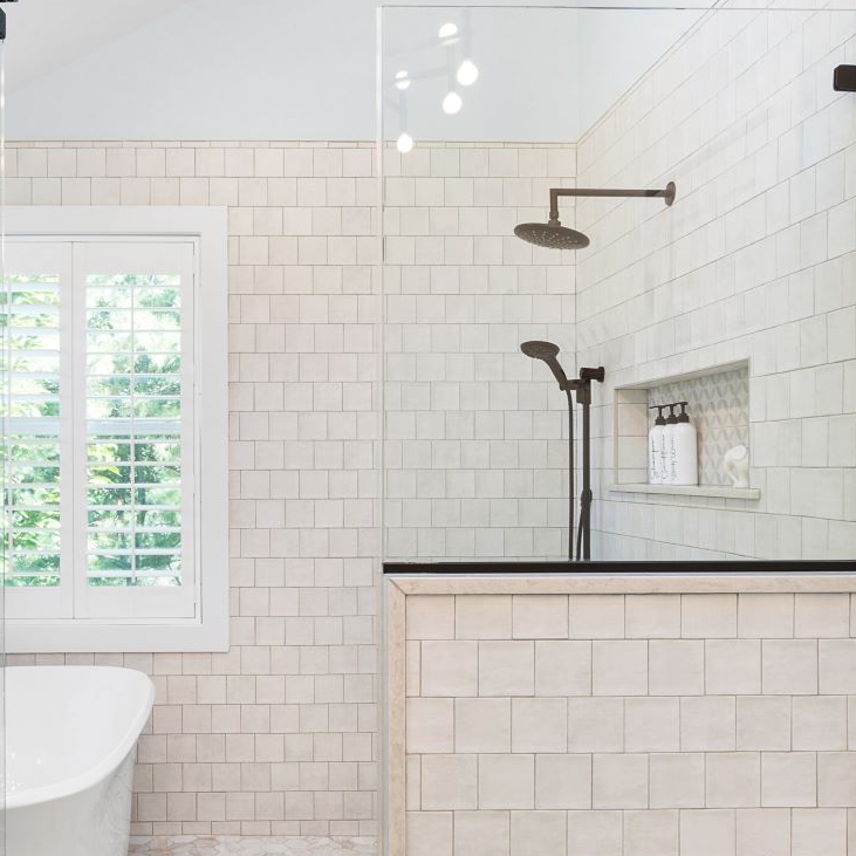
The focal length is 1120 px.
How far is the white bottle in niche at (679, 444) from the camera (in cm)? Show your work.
Opposite edges: (677, 402), (676, 485)
Real size ≈ 16.0 cm
Size in the image = √((677 − 676)² + (485 − 402)²) = 83 px
Distance from the camera = focal length × real size / size in the image = 1120 × 16.0 / 83 = 215.9 cm
